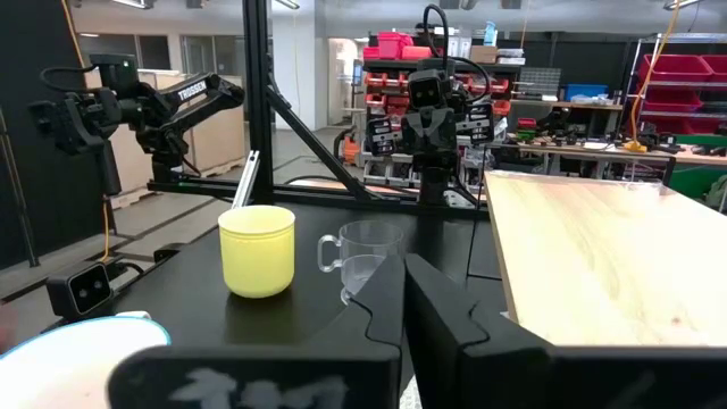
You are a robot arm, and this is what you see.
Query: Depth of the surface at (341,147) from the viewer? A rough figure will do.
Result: Estimated at 14 ft.
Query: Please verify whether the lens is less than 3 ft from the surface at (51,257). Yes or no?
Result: No.
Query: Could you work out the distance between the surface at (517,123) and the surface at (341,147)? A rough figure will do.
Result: 7 ft
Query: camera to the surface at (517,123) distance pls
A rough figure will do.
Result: Roughly 9 ft from the viewpoint.
